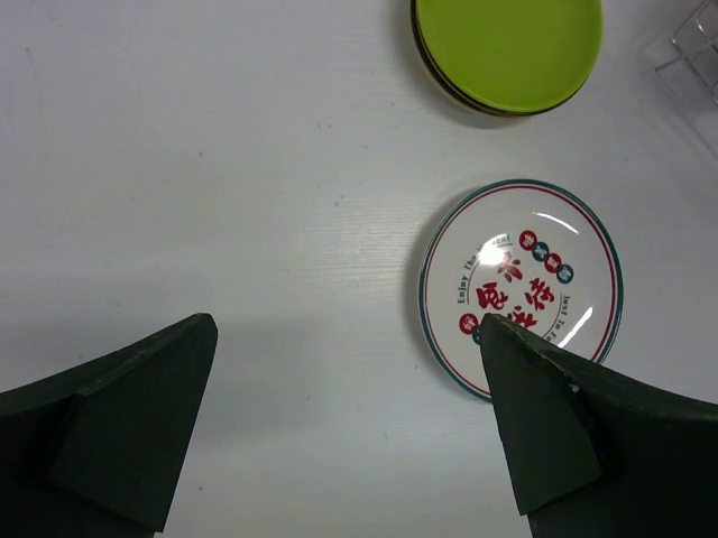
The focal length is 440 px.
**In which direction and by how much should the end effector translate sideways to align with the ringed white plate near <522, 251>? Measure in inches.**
5.3 to the right

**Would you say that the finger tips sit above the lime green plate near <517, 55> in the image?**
no

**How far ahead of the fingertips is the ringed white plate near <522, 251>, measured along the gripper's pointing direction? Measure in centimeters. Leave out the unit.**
15.4

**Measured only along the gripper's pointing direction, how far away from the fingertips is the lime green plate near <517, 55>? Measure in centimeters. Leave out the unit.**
26.6

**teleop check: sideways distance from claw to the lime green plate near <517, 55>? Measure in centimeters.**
12.8 to the right

